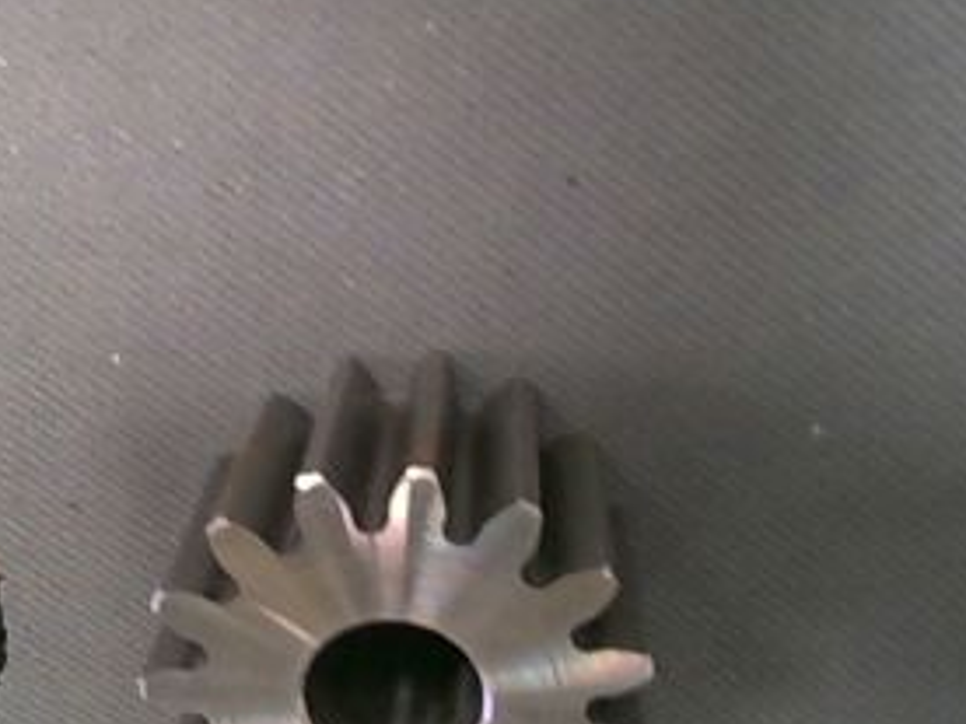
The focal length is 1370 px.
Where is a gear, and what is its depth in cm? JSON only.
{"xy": [390, 582], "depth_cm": 10.3}
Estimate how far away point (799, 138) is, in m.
0.113
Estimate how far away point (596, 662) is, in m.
0.105
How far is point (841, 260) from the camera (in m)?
0.117
